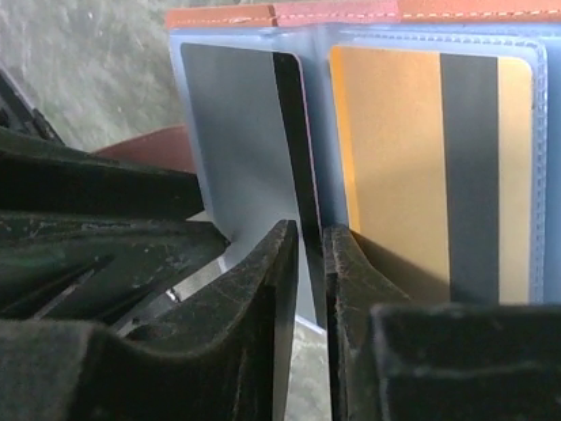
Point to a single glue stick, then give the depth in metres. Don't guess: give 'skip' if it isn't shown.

skip

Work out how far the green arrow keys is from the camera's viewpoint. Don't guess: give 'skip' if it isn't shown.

skip

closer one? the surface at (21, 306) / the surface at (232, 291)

The surface at (232, 291).

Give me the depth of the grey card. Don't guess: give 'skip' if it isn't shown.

Roughly 0.165 m.

